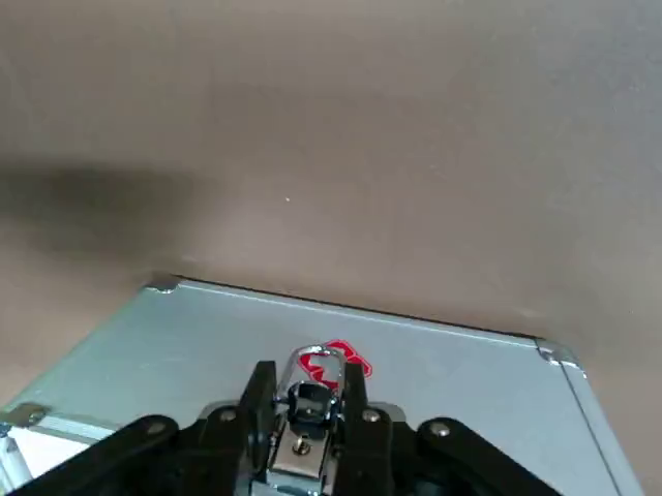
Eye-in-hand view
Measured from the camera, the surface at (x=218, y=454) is 0.086 meters away.
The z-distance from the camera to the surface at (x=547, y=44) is 0.163 meters.
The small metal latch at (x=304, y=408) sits 0.142 meters from the camera.
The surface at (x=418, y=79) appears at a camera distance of 0.179 meters.
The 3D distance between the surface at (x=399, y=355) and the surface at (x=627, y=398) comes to 0.146 meters.
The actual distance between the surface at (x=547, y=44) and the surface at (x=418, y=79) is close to 0.053 meters.
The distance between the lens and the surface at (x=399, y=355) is 0.200 meters.
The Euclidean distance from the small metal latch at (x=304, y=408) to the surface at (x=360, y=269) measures 0.101 meters.
